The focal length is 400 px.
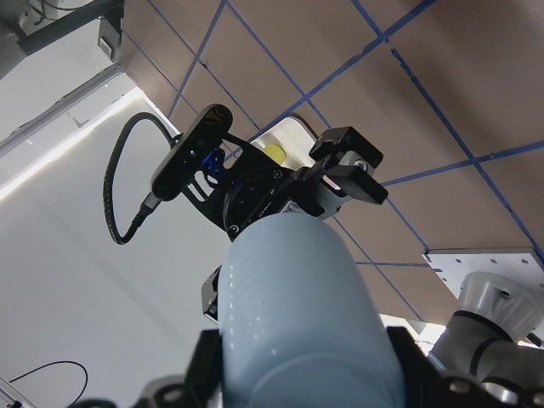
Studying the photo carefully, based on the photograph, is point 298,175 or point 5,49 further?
point 5,49

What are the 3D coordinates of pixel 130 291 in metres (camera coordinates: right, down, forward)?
(-0.799, 0.486, 2.203)

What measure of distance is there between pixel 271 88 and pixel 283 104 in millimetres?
41

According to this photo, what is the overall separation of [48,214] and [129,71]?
1.178m

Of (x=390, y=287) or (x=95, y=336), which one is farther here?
(x=95, y=336)

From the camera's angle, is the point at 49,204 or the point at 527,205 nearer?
the point at 527,205

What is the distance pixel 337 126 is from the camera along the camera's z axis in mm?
785

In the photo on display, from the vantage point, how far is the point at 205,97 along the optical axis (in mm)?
1082

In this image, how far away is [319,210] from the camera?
0.269m

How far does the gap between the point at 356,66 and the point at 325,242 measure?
553mm

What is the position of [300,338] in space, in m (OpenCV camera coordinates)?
(0.007, 0.038, 0.111)

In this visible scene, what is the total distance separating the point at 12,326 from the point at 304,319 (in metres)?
2.423

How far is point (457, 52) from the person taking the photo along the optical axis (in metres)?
0.513

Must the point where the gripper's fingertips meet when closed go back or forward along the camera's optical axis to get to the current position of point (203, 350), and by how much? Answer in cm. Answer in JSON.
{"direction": "back", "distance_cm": 2.5}

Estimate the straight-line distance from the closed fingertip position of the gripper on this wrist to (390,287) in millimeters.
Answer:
1050

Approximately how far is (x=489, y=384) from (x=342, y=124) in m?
0.500

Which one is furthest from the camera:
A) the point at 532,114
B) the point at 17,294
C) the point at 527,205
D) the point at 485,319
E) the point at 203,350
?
the point at 17,294

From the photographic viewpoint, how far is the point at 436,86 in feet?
1.872

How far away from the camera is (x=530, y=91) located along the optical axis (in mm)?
485

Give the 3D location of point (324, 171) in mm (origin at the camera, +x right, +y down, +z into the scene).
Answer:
(32, -21, 252)

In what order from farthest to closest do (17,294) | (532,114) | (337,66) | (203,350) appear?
(17,294), (337,66), (532,114), (203,350)

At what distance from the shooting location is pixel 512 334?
71.5 cm

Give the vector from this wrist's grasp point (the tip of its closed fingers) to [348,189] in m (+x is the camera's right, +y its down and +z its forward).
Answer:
(0.032, -0.066, 0.069)

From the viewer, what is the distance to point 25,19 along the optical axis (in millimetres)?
1015

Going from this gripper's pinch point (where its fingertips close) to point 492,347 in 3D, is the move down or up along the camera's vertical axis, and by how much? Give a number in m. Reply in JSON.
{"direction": "down", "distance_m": 0.178}

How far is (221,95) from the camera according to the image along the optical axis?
1.016 metres

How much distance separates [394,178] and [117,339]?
1.942 m
